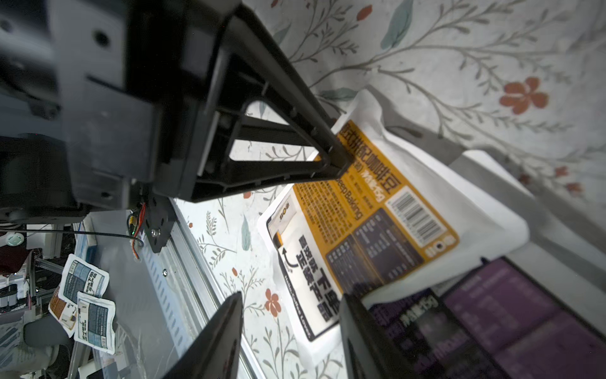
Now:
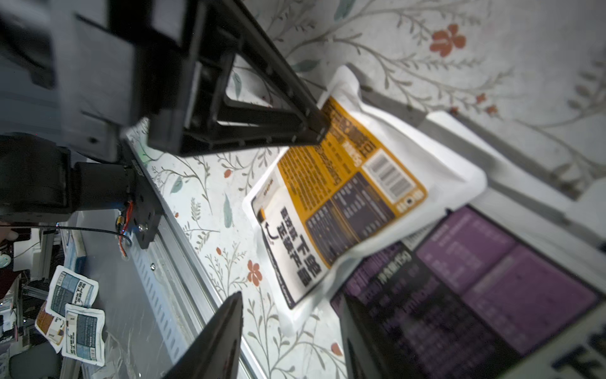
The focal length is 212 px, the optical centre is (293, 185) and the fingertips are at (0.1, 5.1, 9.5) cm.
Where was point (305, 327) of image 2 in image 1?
[326, 371]
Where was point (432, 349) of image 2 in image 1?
out of view
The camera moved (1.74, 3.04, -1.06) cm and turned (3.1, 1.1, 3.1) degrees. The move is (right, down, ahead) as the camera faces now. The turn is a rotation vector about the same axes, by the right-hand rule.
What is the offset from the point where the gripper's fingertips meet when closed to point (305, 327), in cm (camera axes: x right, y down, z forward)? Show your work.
Match in image 1: (326, 371)
Lens distortion: small
Corrected for the turn = (326, 371) rotated by (-3.1, -1.1, -3.1) degrees = (334, 390)
Disparity in y = 390 − 327 = 63 px
Pixels from centre = 390 − 185 = 205 px
Depth = (focal length × move down − pixels from centre × move ahead) ÷ disparity = (212 × 3.04 − 205 × (-1.06)) ÷ 63 = (644.48 − (-217.3)) ÷ 63 = 861.78 ÷ 63 = 13.7 cm
Right of the camera ≈ 0.8 cm
Down from the camera ≈ 8.5 cm
From the fingertips = (right, down, depth) − fingertips = (0.8, 8.5, 13.7) − (0.1, 5.1, 9.5) = (0.7, 3.4, 4.2) cm
Would the fingertips close on that exact spot? no
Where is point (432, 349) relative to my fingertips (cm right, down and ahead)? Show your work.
Match in image 1: out of view, so can't triangulate
Depth by eye ≈ 9.2 cm
Right of the camera ≈ 6.0 cm
Down from the camera ≈ 6.6 cm
From the fingertips = (right, down, depth) − fingertips = (6.0, 6.6, 9.2) − (0.1, 5.1, 9.5) = (5.9, 1.5, -0.3) cm
Would the fingertips close on that exact spot? no
